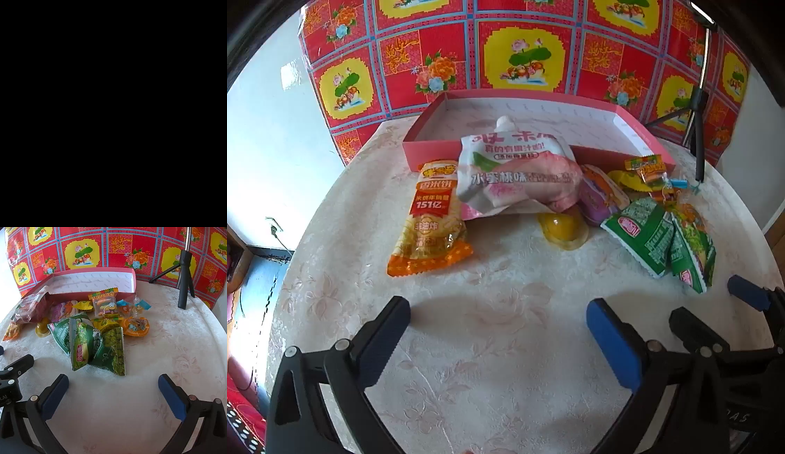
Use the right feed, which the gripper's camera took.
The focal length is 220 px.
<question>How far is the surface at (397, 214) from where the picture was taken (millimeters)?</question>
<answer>159 mm</answer>
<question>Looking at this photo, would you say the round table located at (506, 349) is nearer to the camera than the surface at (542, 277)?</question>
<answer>Yes</answer>
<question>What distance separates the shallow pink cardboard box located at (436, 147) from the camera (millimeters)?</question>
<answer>163 mm</answer>
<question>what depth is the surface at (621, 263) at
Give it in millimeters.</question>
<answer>132 mm</answer>
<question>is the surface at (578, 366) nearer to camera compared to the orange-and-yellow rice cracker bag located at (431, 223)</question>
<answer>Yes</answer>
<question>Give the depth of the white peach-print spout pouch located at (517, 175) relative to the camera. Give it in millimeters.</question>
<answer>110 mm</answer>
